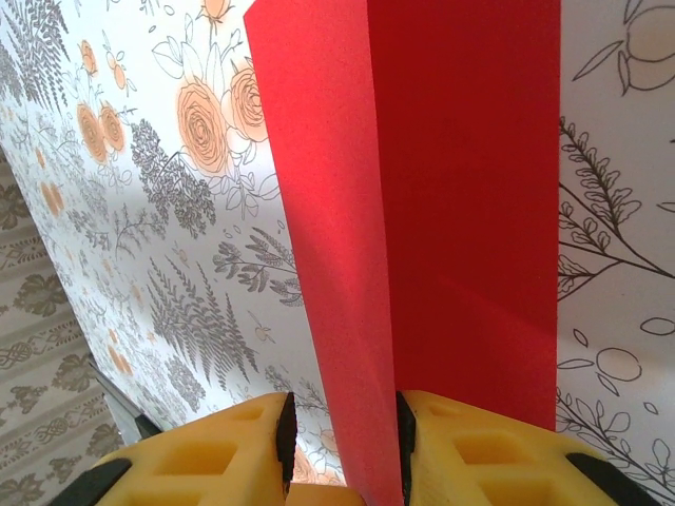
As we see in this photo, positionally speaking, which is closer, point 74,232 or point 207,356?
point 207,356

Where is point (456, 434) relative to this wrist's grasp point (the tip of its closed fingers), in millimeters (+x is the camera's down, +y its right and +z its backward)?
(-4, 19, 23)

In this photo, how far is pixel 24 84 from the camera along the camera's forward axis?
34.4cm

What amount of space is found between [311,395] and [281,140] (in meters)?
0.123

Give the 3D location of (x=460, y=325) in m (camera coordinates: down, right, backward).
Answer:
(0.021, 0.035, -0.120)

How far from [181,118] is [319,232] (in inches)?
3.63

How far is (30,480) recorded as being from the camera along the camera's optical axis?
2.083ft

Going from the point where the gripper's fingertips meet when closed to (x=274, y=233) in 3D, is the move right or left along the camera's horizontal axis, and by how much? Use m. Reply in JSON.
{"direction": "left", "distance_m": 0.029}

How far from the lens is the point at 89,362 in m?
0.676

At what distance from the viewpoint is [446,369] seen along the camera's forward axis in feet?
0.418

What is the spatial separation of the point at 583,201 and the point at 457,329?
0.165 feet

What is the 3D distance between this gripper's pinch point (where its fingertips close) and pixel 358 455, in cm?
11.3

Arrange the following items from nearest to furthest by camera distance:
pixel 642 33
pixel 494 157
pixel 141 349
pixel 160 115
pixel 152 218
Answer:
pixel 642 33 < pixel 494 157 < pixel 160 115 < pixel 152 218 < pixel 141 349

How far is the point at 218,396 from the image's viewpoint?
0.969 feet

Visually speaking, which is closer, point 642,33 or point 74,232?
point 642,33

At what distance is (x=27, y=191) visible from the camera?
0.506m

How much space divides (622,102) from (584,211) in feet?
0.074

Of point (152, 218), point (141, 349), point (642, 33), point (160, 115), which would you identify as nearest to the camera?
point (642, 33)

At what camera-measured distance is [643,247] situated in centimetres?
8.4

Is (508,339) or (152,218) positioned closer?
(508,339)

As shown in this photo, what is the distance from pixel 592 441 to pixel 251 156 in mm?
146

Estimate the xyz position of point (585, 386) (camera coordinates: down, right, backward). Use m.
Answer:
(0.034, 0.062, -0.103)

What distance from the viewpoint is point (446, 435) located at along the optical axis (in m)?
0.069

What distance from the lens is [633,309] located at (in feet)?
0.293

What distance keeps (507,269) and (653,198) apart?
0.035m

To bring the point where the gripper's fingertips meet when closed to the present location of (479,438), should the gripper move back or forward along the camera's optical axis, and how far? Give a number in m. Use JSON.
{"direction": "back", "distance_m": 0.022}

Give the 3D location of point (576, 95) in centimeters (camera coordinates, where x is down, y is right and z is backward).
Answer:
(-3.2, 4.8, -8.2)
